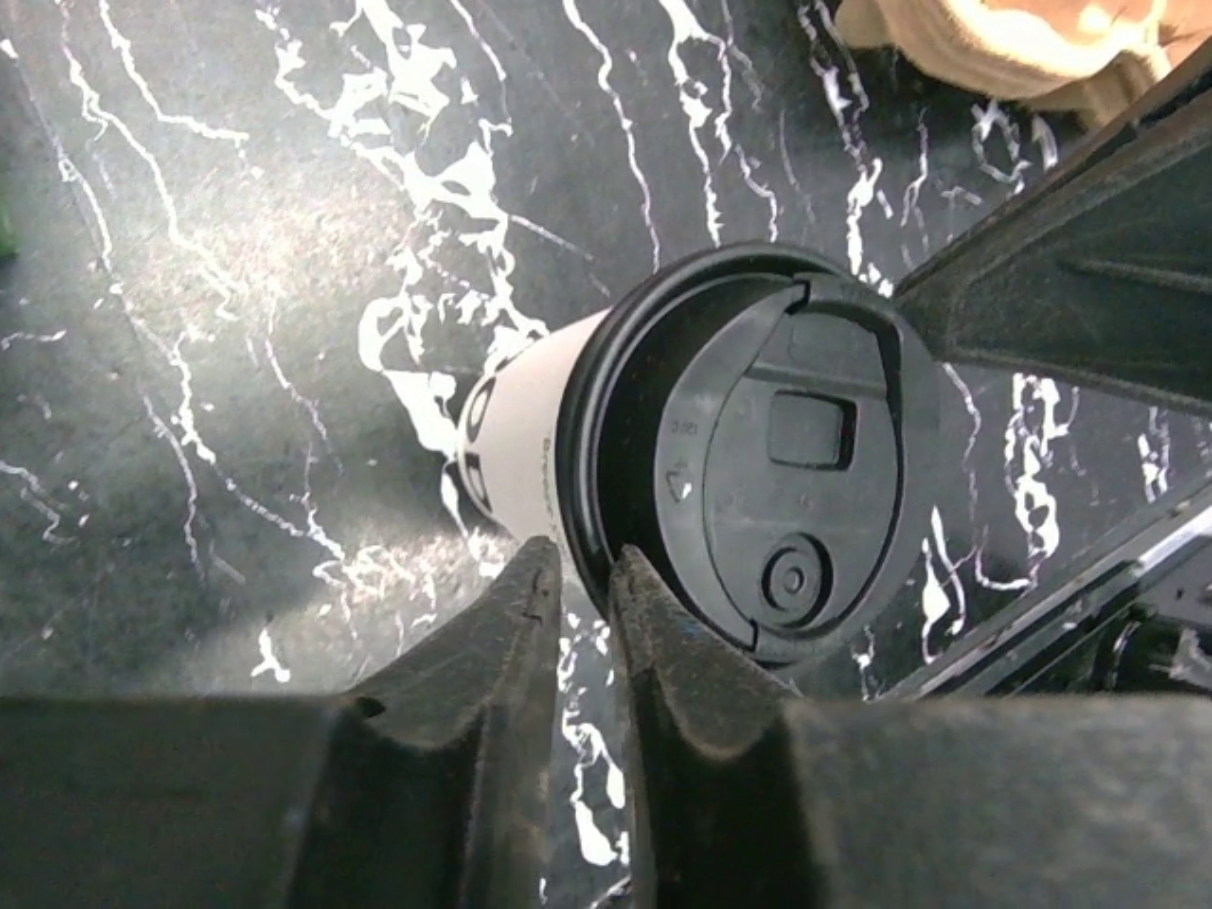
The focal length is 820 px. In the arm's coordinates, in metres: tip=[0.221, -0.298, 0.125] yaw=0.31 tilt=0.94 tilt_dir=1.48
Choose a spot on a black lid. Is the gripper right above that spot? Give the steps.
Black lid: at (752, 389)
Where the gripper would land: (581, 559)
Gap right in the image ≈ 0.027 m
Gap up in the image ≈ 0.031 m
Image right, in the arm's axes = (cos(yaw), sin(yaw)) = (cos(0.31), sin(0.31)) = (0.952, 0.305)
Image up, in the arm's axes = (-sin(yaw), cos(yaw)) = (-0.305, 0.952)
Move = gap right × image right + gap up × image up = 0.027 × (0.952, 0.305) + 0.031 × (-0.305, 0.952) = (0.016, 0.038) m
Goal = tip + move = (0.221, -0.298) + (0.016, 0.038) = (0.237, -0.260) m
Length of the move = √(0.016² + 0.038²) = 0.041 m
Lined up (within 0.02 m)? 0.041 ≥ 0.02, so no
